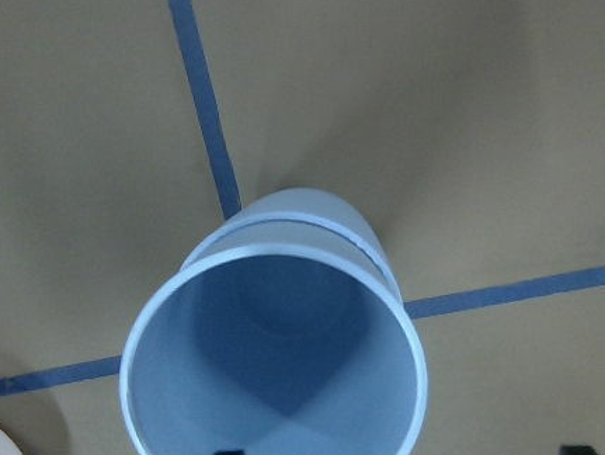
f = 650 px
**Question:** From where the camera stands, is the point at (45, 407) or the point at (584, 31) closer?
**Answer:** point at (584, 31)

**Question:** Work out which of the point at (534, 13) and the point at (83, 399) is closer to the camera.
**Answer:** point at (534, 13)

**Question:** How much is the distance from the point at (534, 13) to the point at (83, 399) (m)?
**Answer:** 0.294

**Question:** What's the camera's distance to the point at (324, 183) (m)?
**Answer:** 0.306

